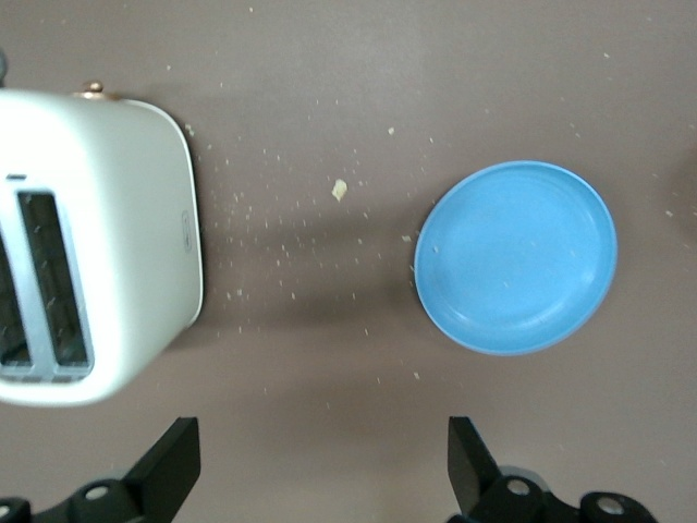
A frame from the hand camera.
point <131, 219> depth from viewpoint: 29.9 centimeters
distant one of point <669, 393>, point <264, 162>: Point <669, 393>
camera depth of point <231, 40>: 38.4 centimeters
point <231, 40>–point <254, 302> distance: 25.7 centimeters
